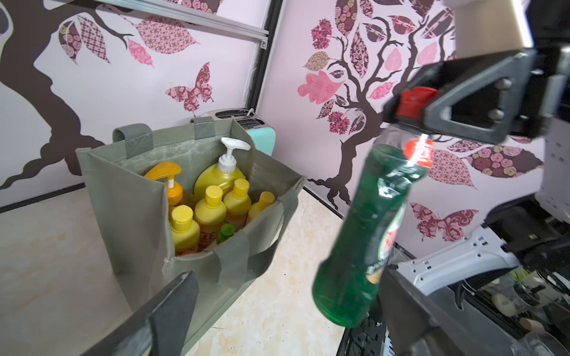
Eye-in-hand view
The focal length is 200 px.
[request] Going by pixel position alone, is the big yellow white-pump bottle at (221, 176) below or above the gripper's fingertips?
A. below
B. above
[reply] B
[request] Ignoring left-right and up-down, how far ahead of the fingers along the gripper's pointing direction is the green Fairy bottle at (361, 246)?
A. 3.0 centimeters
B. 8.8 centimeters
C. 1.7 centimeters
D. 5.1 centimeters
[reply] D
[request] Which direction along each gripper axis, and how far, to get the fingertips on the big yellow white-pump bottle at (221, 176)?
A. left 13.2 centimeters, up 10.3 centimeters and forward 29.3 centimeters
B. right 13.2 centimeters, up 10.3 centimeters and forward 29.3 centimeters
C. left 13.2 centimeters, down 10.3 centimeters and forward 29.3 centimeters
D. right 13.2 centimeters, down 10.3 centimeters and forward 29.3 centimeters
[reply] C
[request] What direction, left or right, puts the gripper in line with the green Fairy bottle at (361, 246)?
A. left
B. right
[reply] B
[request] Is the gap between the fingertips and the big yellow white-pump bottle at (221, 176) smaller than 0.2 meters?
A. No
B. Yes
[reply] A
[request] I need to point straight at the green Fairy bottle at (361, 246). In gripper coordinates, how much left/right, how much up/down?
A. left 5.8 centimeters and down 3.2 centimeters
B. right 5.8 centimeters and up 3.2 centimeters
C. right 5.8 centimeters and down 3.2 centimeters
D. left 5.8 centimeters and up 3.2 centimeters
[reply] C
